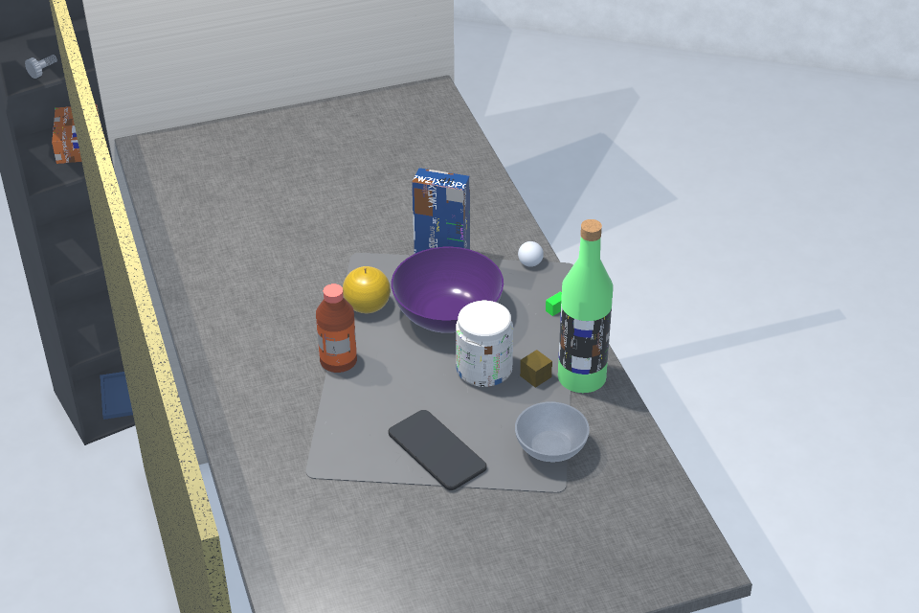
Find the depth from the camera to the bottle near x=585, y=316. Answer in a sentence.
The distance between the lens and the bottle near x=585, y=316 is 2.36 m.

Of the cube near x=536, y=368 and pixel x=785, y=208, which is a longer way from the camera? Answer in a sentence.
Depth comparison of the cube near x=536, y=368 and pixel x=785, y=208: the farther is pixel x=785, y=208.

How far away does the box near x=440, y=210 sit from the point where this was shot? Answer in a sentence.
From the look of it, the box near x=440, y=210 is 2.59 m from the camera.

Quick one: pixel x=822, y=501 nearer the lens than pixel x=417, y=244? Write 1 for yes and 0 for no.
0

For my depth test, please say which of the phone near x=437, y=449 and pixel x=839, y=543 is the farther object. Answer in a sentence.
As for the phone near x=437, y=449 and pixel x=839, y=543, the farther away is pixel x=839, y=543.

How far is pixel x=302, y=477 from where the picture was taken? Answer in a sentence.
The z-distance from the camera to pixel x=302, y=477 is 2.34 m.

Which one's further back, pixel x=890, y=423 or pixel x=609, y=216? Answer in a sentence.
As for pixel x=890, y=423 and pixel x=609, y=216, the farther away is pixel x=609, y=216.

